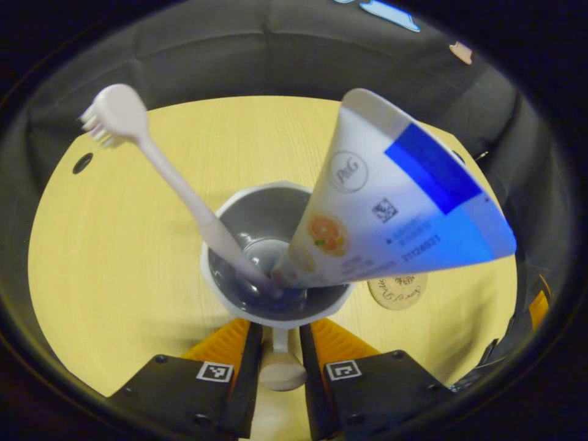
**What is the Euclidean distance between the white cup at x=274, y=244 and the spot at x=157, y=288 in inches? Round it.**
5 inches

**Camera distance of the round wooden coaster at x=398, y=293 in inches? Round it.**
7 inches

**How far off is the white cup at x=274, y=244 from whoever took this picture in inches? Round it.**
6 inches

**depth of the spot at x=161, y=129
(in inches) Round it.**
9 inches

**If you measured from the camera, would the spot at x=391, y=291 or the spot at x=157, y=288 be closer?**
The spot at x=157, y=288

